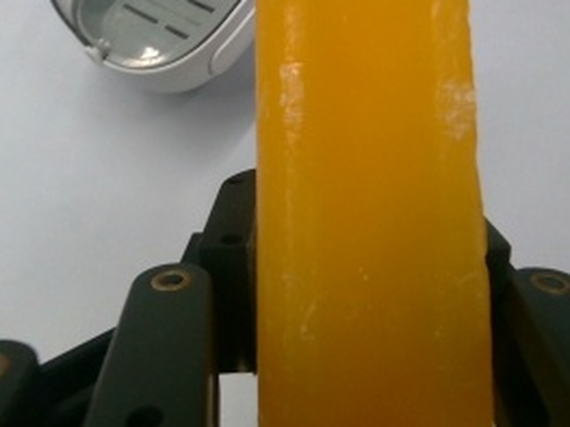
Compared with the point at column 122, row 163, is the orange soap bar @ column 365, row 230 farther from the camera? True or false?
False
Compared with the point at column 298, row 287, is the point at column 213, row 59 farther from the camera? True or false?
True
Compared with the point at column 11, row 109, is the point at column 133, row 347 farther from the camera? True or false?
False
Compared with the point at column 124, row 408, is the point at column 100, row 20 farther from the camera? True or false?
True
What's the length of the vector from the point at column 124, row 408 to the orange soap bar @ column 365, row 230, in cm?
4.0cm
